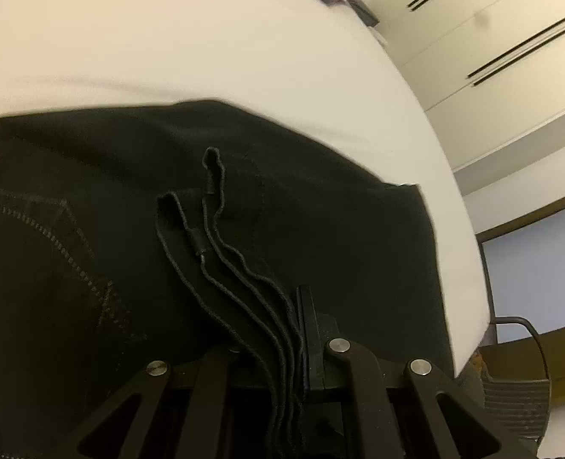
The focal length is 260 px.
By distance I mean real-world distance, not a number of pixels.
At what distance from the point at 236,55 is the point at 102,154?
18.8 centimetres

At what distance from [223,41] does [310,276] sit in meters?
0.25

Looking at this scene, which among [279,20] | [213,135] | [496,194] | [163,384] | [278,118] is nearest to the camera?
[163,384]

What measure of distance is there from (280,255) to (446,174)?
48.5 centimetres

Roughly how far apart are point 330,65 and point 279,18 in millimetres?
124

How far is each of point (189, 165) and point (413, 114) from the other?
0.55m

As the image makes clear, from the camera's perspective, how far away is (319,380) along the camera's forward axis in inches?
2.67

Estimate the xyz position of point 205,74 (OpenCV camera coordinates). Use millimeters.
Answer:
(-68, -135, 191)

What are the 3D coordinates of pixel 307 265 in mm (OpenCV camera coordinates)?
(15, 22, 161)

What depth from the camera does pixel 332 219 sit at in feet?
0.61

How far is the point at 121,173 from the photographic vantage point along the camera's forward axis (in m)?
0.11

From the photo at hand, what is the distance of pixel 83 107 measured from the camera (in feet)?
0.40

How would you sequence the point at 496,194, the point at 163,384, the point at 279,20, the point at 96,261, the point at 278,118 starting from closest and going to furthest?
the point at 163,384 → the point at 96,261 → the point at 278,118 → the point at 279,20 → the point at 496,194

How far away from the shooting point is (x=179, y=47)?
0.19m

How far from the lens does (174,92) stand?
0.17 meters

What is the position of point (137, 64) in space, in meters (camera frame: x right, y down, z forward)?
(-0.118, -0.133, 0.156)

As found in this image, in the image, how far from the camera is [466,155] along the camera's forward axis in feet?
4.02

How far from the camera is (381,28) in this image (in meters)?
1.55

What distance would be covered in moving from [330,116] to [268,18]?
20.7 centimetres

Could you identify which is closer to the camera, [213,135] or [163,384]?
[163,384]

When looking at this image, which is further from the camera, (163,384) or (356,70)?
(356,70)

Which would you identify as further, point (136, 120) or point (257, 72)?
point (257, 72)

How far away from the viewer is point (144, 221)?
11.2 cm
